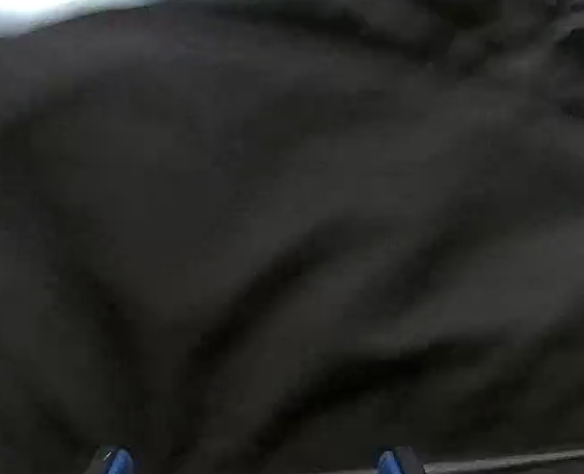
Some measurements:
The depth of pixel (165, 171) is 173mm.
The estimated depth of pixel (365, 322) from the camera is 166mm.
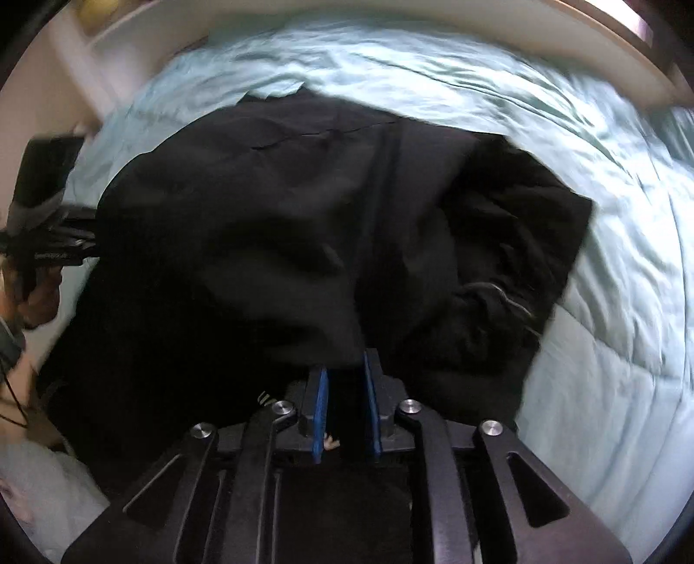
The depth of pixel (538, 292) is 176mm.
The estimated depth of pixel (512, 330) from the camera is 166mm.
